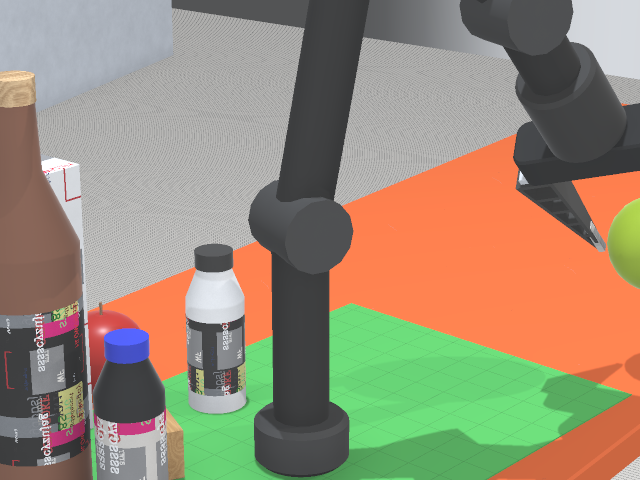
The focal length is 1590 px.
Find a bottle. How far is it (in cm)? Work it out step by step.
Location: (215, 333)
Edge pixels: (213, 244), (218, 413)
Size in pixels = √((218 − 213)² + (413 − 244)²) = 169 px
Real size ≈ 13.3 cm
Distance from the camera = focal length × real size / size in pixels = 1590 × 13.3 / 169 = 125.1 cm
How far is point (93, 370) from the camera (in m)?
1.249
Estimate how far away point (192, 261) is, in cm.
401.2
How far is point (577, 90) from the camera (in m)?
1.107
